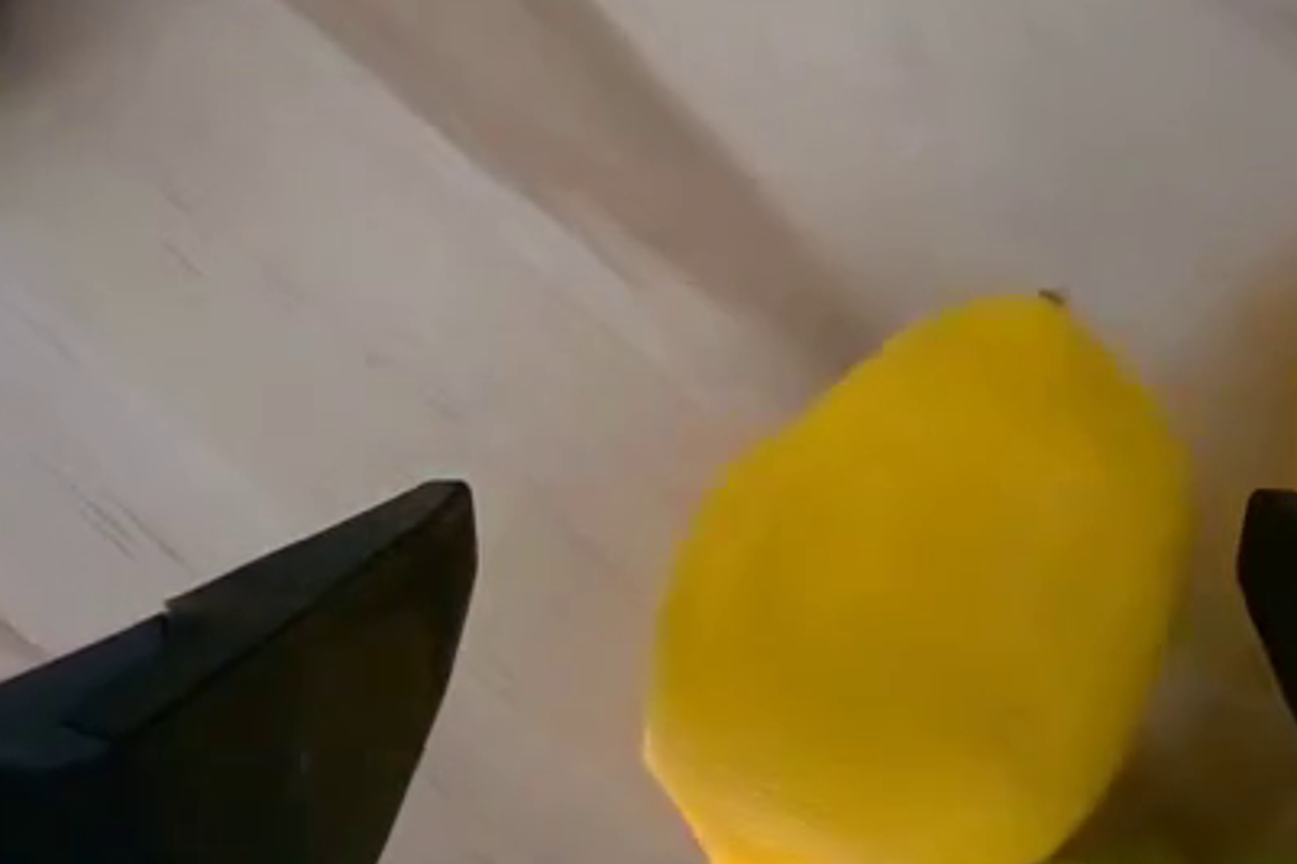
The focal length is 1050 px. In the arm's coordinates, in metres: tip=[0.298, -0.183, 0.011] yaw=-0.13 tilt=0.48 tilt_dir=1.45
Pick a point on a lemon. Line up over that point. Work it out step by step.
Lemon: pixel (916, 613)
Where the gripper would land: (883, 538)
Error right in the image ~ 0.002 m
Error up in the image ~ -0.006 m
Image right, in the arm's axes = (cos(yaw), sin(yaw)) = (cos(-0.13), sin(-0.13)) = (0.992, -0.130)
Image up, in the arm's axes = (-sin(yaw), cos(yaw)) = (0.130, 0.992)
Move = error right * image right + error up * image up = 0.002 * (0.992, -0.130) + (-0.006) * (0.130, 0.992) = (0.001, -0.006) m
Goal = tip + move = (0.298, -0.183) + (0.001, -0.006) = (0.299, -0.189) m
Length of the move = sqrt(0.001**2 + (-0.006)**2) = 0.006 m
Lined up before the move (within 0.02 m)? 0.006 < 0.02, so yes
